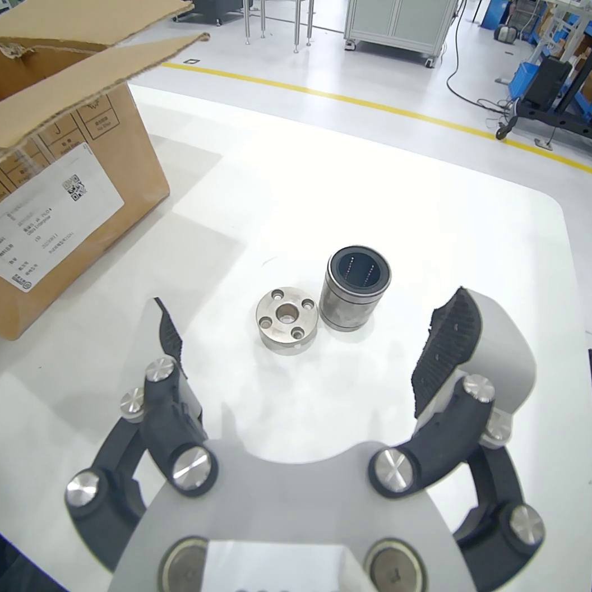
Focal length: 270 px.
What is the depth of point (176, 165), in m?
0.386
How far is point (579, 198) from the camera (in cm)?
141.3
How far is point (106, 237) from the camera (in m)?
0.289
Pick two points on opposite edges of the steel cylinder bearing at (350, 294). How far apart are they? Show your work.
Physical size: about 8.0 cm
Opposite edges: (339, 330), (367, 247)
Size in the image = sqrt((367 - 339)^2 + (330 - 247)^2) = 88 px
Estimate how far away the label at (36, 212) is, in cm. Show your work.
Physical size: about 7.0 cm
Opposite edges: (17, 189), (70, 251)
Size in the image = sqrt((70 - 17)^2 + (251 - 189)^2) = 82 px
Distance = focal length * physical size / size in the image = 270 * 7.0 / 82 = 23.0 cm
